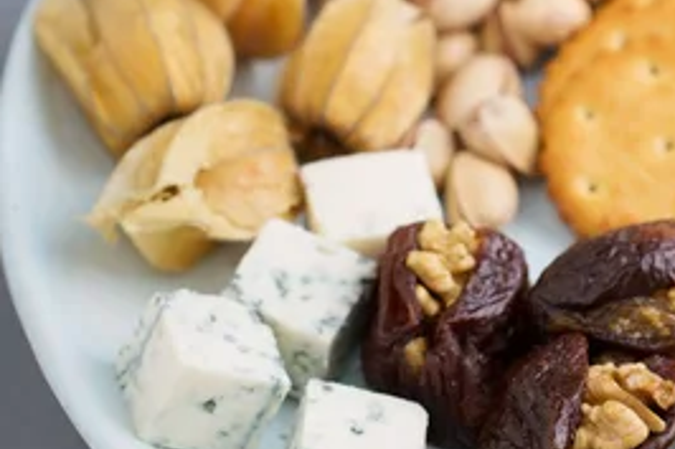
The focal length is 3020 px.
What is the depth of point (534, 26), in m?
0.606
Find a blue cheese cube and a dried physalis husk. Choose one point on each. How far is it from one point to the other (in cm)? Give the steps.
Blue cheese cube: pixel (201, 376), depth ≈ 50.9 cm
Dried physalis husk: pixel (201, 183), depth ≈ 55.3 cm
Difference across the image ≈ 3.1 cm
Depth difference = 55.3 - 50.9 = 4.4 cm
Straight-line distance = √(difference across the image² + depth difference²) = √(3.1² + 4.4²) = 5.4 cm
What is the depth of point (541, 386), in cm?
50.7
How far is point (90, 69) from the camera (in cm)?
57.4
